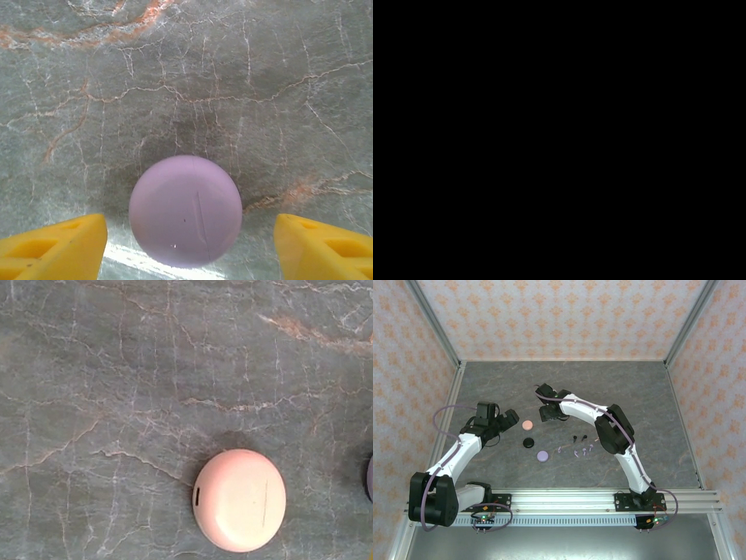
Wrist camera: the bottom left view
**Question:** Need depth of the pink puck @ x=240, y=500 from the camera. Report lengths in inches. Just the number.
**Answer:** 7.7

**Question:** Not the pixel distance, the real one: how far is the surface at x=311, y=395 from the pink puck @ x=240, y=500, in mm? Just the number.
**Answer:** 89

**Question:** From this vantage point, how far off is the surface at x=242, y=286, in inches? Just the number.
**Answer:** 8.8

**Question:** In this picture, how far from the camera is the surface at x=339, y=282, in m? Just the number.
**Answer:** 0.264

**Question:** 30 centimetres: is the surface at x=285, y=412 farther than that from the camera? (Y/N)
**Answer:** N.

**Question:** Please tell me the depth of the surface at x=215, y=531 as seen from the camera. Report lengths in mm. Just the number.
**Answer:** 191

